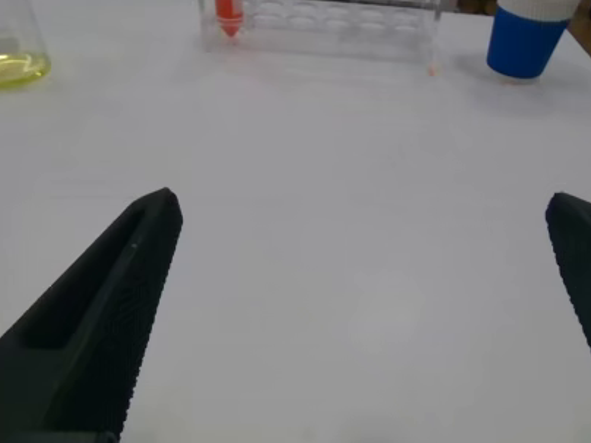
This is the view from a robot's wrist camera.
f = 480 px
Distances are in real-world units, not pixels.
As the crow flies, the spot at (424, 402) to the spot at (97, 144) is 30cm.
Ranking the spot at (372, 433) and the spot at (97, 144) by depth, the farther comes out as the spot at (97, 144).
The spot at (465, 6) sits 271cm from the camera.
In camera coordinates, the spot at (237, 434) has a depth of 22cm.
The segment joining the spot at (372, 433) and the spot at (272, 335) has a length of 7cm.
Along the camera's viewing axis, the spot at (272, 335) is 26cm out.
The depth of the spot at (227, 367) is 25cm.
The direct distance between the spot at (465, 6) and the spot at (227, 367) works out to 299cm.
